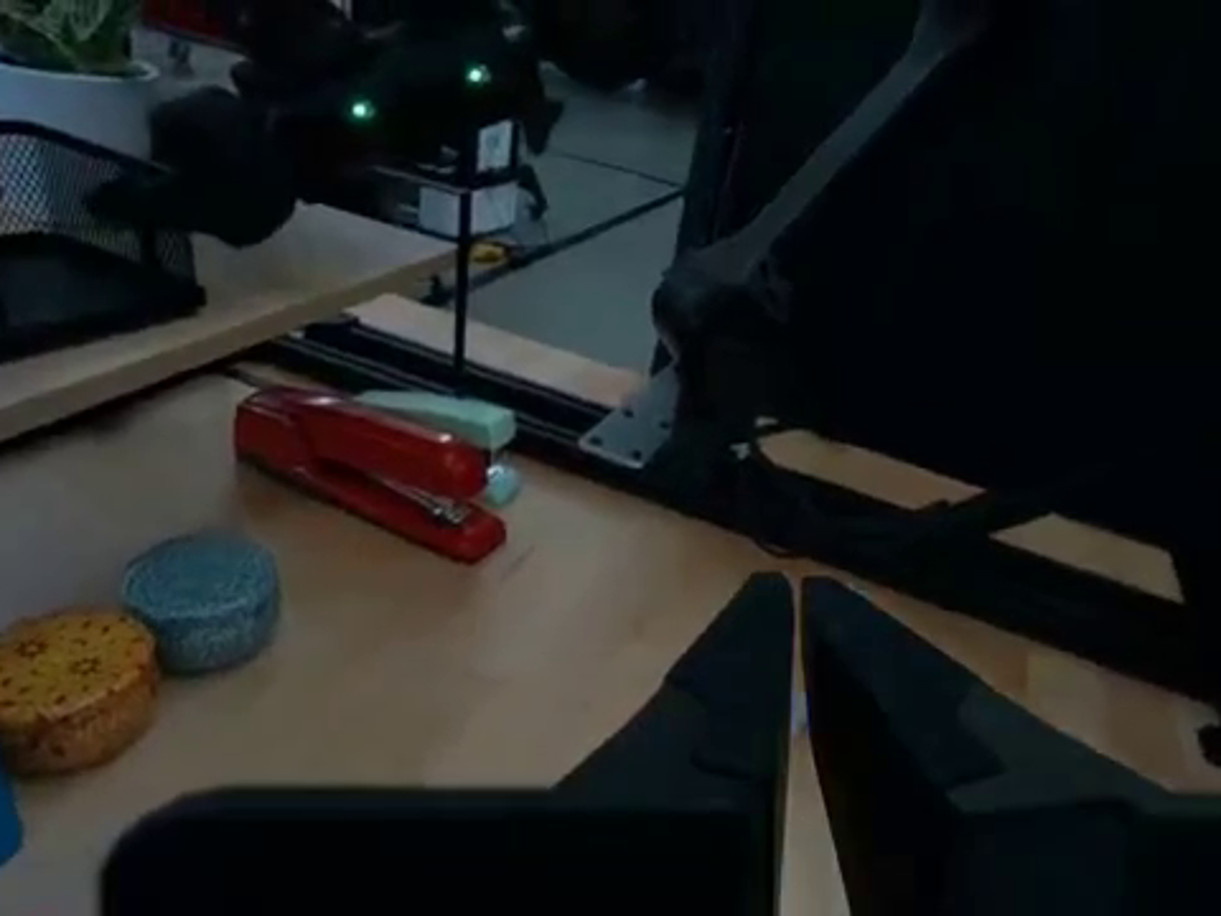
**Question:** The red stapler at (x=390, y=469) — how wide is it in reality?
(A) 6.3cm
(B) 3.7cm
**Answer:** A

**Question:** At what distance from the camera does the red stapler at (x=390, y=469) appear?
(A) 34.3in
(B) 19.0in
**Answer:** B

